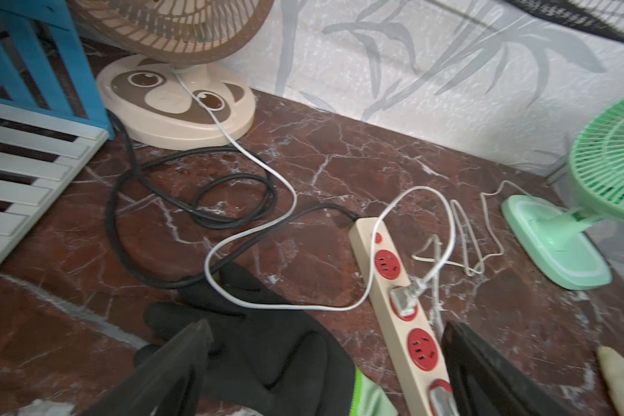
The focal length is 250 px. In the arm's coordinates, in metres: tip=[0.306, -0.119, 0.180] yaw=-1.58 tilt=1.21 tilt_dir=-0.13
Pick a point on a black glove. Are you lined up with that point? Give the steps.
Black glove: at (282, 369)
Where the gripper would land if it went straight down: (266, 386)
Gap right in the picture ≈ 0.012 m
Gap up in the picture ≈ 0.012 m
Picture right, in the arm's axes = (cos(yaw), sin(yaw)) = (cos(-1.58), sin(-1.58)) = (-0.009, -1.000)
Picture up, in the arm's axes = (-sin(yaw), cos(yaw)) = (1.000, -0.009)
Move = gap right × picture right + gap up × picture up = 0.012 × (-0.009, -1.000) + 0.012 × (1.000, -0.009) = (0.012, -0.012) m
Target = tip + move = (0.306, -0.119) + (0.012, -0.012) = (0.318, -0.131) m
Length of the move = √(0.012² + (-0.012)²) = 0.017 m
Lined up (within 0.02 m)? 0.017 < 0.02, so yes
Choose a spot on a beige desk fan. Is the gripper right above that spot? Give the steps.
Beige desk fan: at (185, 22)
Where the gripper would land if it went straight down: (266, 386)
Gap right in the picture ≈ -0.156 m
Gap up in the picture ≈ 0.293 m
Picture right, in the arm's axes = (cos(yaw), sin(yaw)) = (cos(-1.58), sin(-1.58)) = (-0.009, -1.000)
Picture up, in the arm's axes = (-sin(yaw), cos(yaw)) = (1.000, -0.009)
Move = gap right × picture right + gap up × picture up = -0.156 × (-0.009, -1.000) + 0.293 × (1.000, -0.009) = (0.294, 0.153) m
Target = tip + move = (0.306, -0.119) + (0.294, 0.153) = (0.600, 0.034) m
Length of the move = √(0.294² + 0.153²) = 0.331 m
Lined up (within 0.02 m)? 0.331 ≥ 0.02, so no
